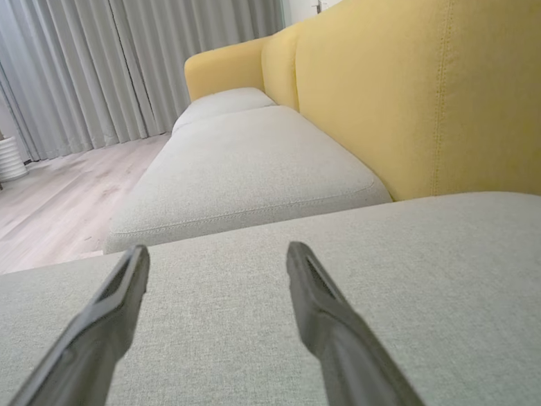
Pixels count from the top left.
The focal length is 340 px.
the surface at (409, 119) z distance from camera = 611 millimeters.
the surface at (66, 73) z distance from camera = 3270 millimeters.
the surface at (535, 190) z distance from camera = 603 millimeters.
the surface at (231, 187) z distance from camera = 666 millimeters.
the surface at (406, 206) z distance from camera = 473 millimeters.
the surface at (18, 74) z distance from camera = 3197 millimeters.
